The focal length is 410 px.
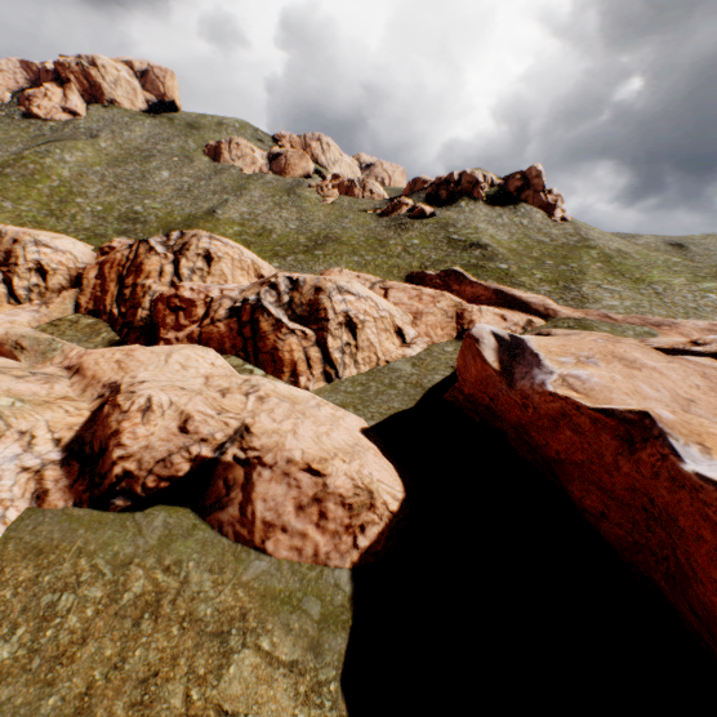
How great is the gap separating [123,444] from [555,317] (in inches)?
1313

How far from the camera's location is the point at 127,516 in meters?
16.7

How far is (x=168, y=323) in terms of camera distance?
30.3 meters

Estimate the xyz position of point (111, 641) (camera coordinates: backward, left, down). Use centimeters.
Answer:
(-1262, 762, 873)

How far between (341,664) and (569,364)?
530 inches

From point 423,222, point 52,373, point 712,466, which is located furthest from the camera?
point 423,222

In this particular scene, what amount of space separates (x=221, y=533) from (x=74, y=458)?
7552mm

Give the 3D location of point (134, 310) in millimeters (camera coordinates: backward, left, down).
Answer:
(-33550, 18167, -3924)

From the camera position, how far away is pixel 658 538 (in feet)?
40.6

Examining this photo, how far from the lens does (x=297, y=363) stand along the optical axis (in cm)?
2701

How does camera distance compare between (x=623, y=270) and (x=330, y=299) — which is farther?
(x=623, y=270)

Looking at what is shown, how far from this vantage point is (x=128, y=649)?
490 inches

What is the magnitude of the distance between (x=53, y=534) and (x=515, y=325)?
32258 mm

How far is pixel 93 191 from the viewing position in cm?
6885

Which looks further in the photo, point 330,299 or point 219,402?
point 330,299

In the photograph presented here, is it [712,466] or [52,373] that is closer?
[712,466]

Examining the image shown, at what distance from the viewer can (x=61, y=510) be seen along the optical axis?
16.8 meters

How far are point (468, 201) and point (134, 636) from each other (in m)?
72.2

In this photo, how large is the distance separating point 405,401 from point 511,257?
36.1m

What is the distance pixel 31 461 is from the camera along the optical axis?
1759 centimetres

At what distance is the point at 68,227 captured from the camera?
5920 cm

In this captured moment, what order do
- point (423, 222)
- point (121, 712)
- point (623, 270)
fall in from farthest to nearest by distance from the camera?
point (423, 222) → point (623, 270) → point (121, 712)

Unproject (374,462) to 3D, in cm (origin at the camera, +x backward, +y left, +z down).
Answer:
(-1812, -71, 457)
